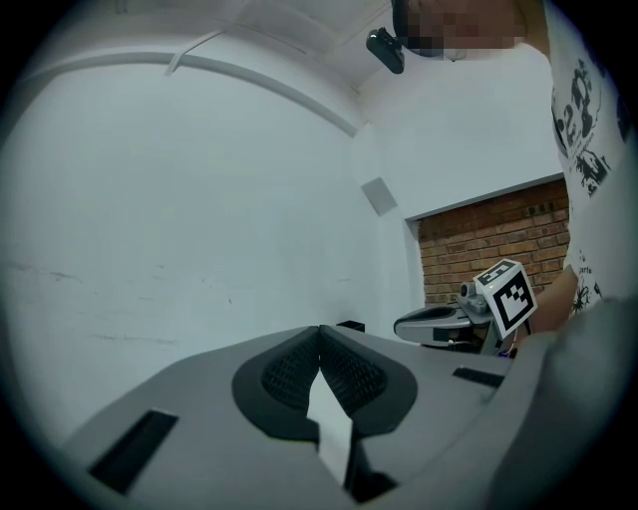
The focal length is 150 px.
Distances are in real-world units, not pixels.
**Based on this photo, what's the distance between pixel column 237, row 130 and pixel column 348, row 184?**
26.8 in.

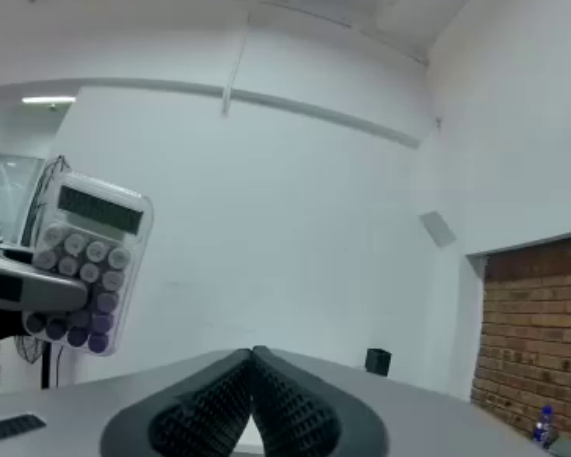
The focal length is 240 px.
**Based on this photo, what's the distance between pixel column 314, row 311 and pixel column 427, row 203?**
39.3 in.

